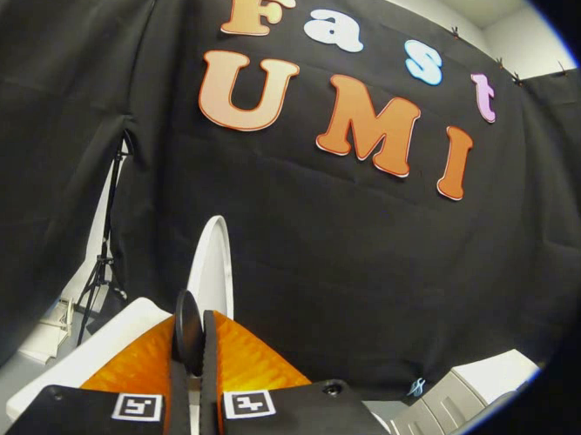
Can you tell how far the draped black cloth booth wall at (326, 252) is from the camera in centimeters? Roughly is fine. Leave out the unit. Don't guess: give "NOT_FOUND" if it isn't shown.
112
